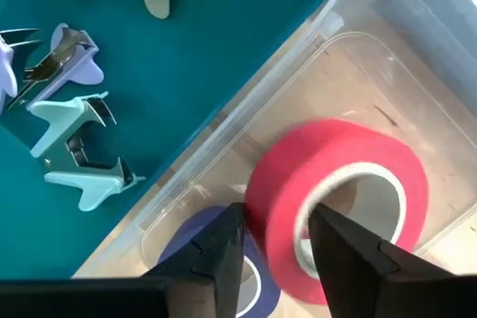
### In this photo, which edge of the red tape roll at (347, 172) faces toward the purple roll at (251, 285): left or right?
left

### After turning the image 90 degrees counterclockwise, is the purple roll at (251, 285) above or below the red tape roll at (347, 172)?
below

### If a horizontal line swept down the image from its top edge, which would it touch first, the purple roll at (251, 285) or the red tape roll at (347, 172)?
the red tape roll

